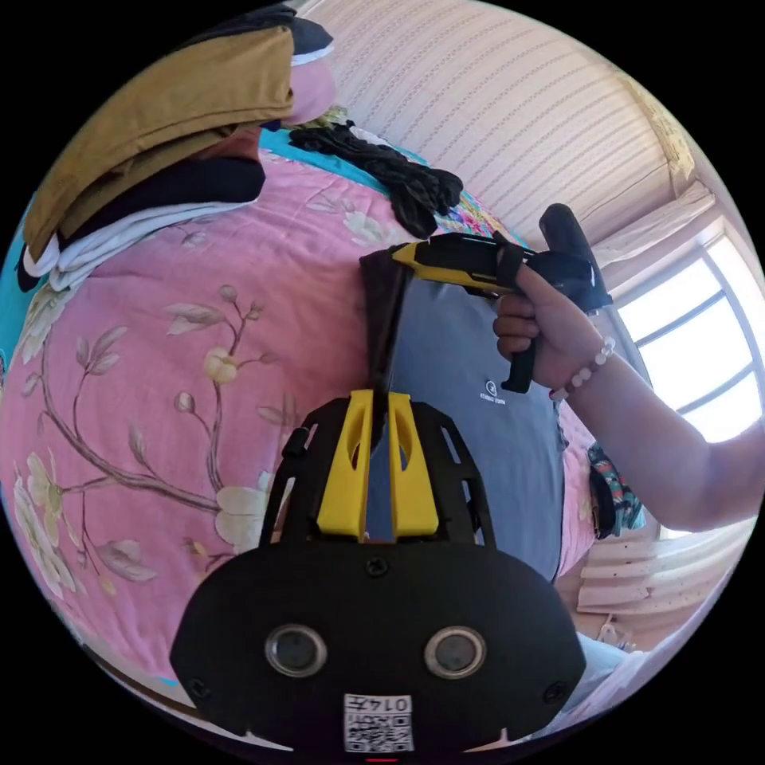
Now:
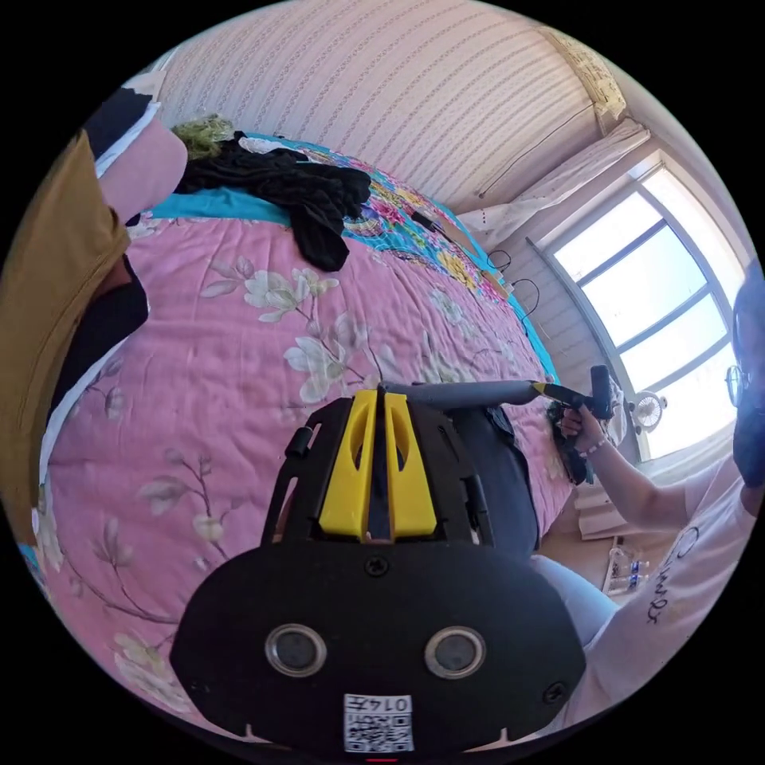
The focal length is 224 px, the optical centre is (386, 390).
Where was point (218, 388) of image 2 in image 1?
[297, 266]
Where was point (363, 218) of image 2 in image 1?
[451, 218]
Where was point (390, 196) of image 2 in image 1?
[475, 213]
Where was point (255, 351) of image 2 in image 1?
[340, 256]
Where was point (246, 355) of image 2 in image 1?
[332, 255]
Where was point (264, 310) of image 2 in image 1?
[357, 236]
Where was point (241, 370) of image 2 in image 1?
[323, 263]
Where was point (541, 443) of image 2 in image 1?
[578, 477]
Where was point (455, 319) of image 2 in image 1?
hidden
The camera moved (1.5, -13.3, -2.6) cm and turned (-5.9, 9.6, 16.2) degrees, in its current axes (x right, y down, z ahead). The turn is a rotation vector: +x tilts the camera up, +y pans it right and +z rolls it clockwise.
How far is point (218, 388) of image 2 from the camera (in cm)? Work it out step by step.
Same point in image 1: (297, 266)
Lens distortion: too large to triangulate
Depth ≈ 22.6 cm
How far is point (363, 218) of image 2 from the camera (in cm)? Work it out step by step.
Same point in image 1: (451, 218)
Lens distortion: too large to triangulate
Depth ≈ 61.5 cm
